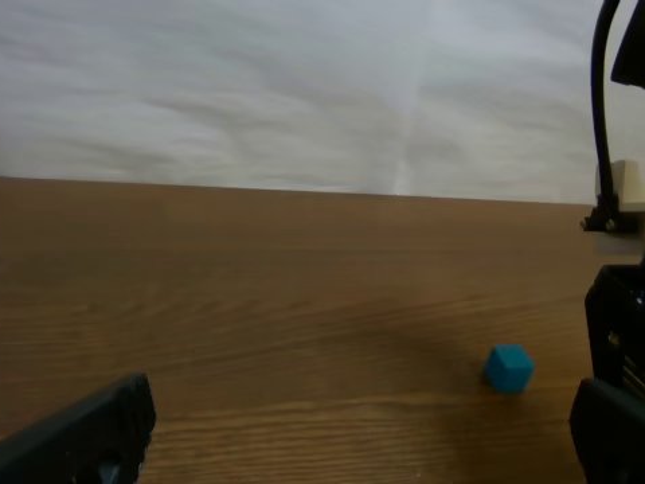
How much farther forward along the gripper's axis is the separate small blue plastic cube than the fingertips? 201 mm.
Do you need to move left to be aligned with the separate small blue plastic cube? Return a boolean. False
